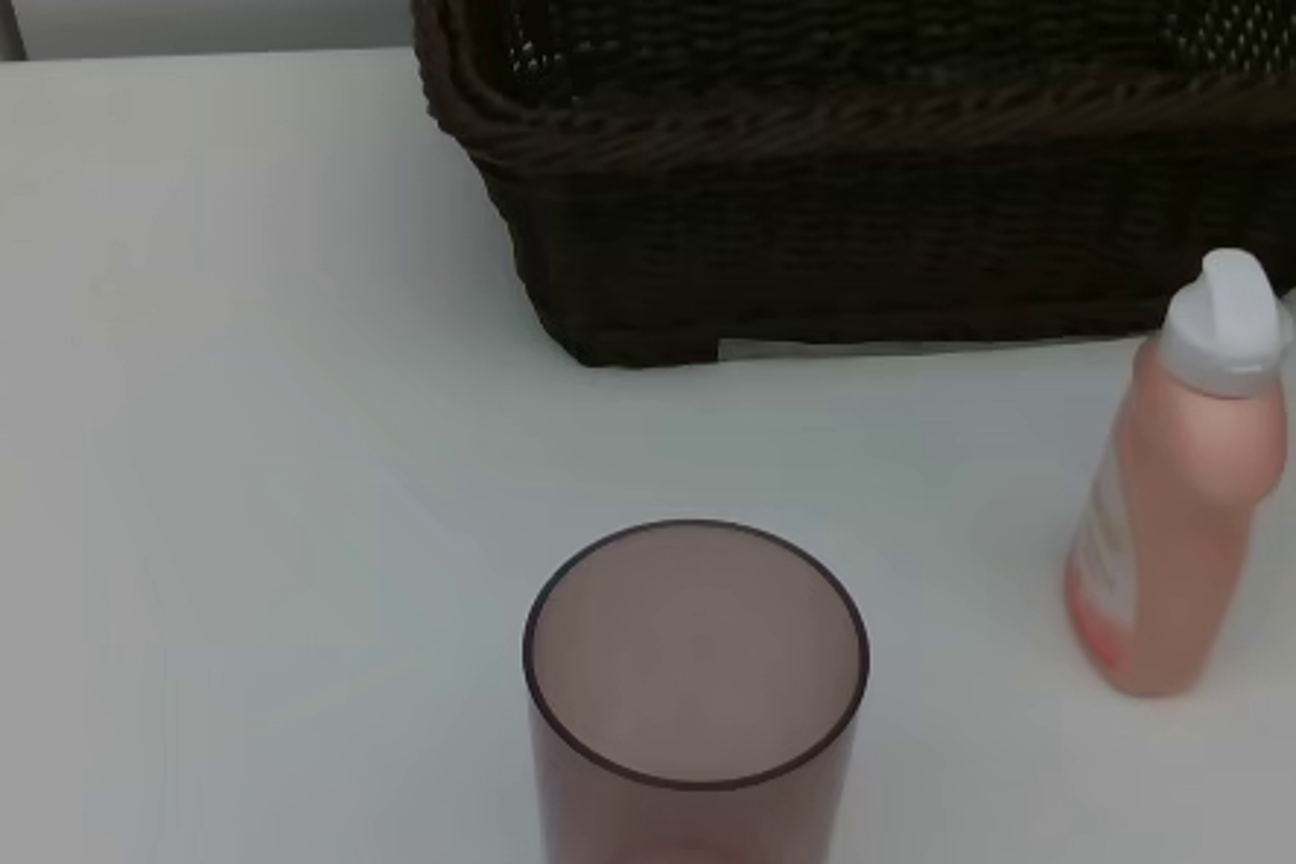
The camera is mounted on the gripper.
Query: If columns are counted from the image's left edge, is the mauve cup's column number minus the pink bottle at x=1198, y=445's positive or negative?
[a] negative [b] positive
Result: a
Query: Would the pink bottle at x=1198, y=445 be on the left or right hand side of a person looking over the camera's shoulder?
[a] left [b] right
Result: b
